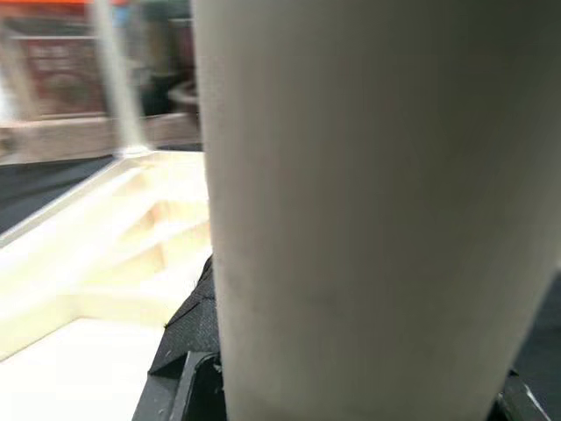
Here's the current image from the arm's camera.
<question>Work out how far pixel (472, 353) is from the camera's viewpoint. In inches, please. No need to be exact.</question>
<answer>2 in.</answer>
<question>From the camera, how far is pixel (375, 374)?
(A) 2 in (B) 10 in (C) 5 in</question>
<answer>(A) 2 in</answer>
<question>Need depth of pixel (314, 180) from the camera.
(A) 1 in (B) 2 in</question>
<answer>(B) 2 in</answer>
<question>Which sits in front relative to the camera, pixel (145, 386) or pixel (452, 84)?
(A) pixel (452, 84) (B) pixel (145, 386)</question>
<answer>(A) pixel (452, 84)</answer>
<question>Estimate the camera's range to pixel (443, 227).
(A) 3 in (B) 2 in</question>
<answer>(B) 2 in</answer>
